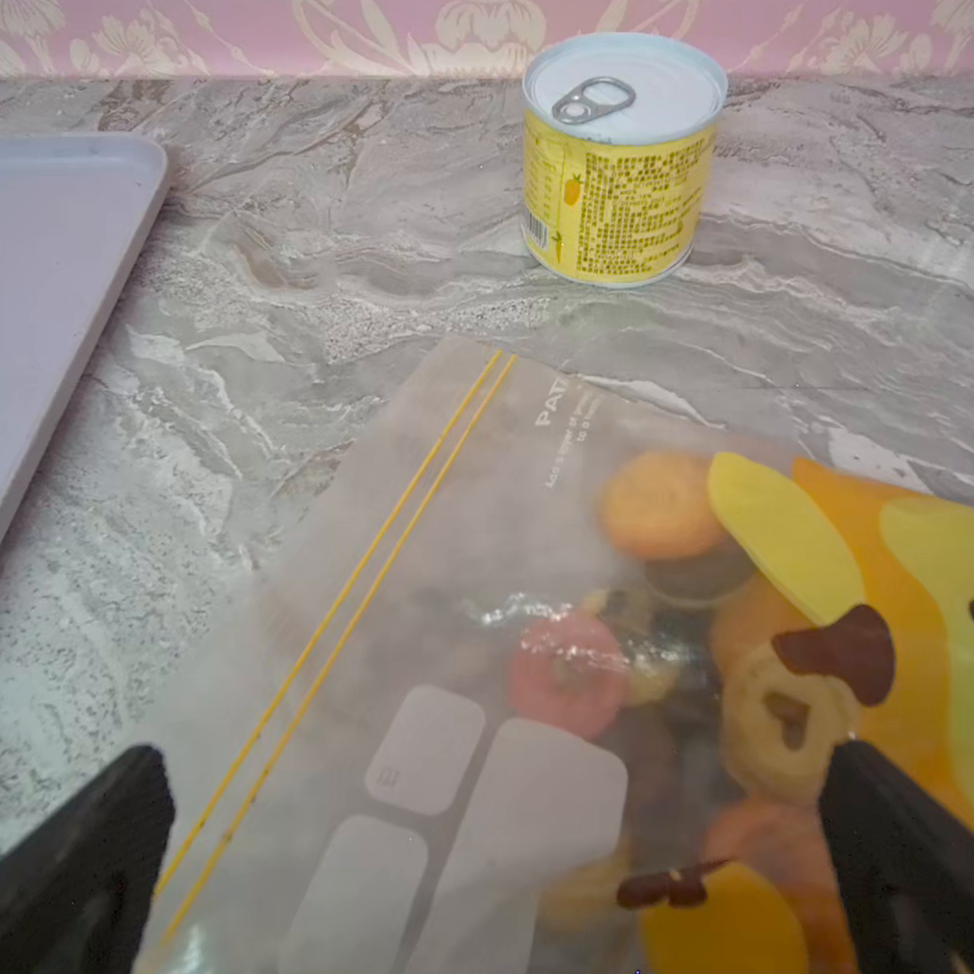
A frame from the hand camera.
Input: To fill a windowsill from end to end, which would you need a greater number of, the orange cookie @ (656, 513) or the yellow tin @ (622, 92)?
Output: The orange cookie
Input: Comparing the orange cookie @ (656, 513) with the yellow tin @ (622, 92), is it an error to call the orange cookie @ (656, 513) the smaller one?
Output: No
